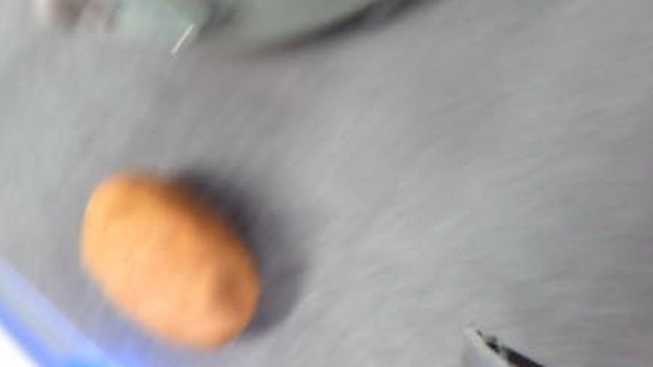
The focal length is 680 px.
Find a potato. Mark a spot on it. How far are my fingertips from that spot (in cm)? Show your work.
Where the fingertips would meet: pixel (239, 343), depth ≈ 13.4 cm
Potato: pixel (165, 259), depth ≈ 28.5 cm
Ahead = object depth − fingertip depth = 28.5 − 13.4 = 15.1 cm
Right of the fingertips ≈ -3.1 cm
Down from the fingertips ≈ -0.6 cm
Total distance = √(ahead² + right² + down²) = √(15.1² + (-3.1)² + (-0.6)²) = 15.4 cm
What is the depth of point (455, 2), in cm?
30.0
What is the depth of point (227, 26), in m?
0.284
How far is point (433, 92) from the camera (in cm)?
29.6
